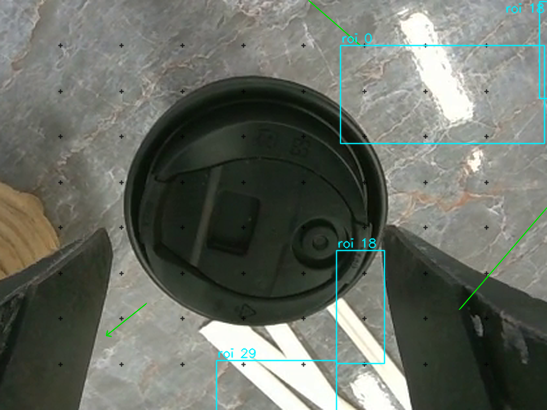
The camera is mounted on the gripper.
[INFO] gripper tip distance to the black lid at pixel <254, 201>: 0.015 m.
